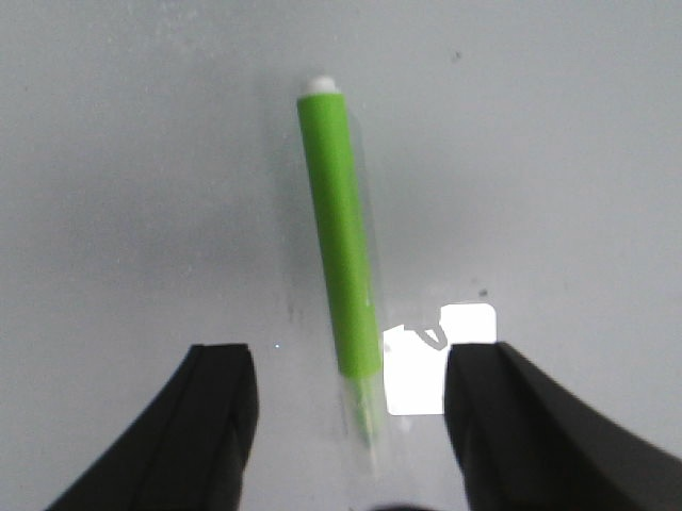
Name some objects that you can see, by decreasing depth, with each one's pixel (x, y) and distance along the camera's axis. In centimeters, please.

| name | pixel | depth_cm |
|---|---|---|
| white square piece | [415, 361] | 19.7 |
| green pen | [322, 110] | 17.8 |

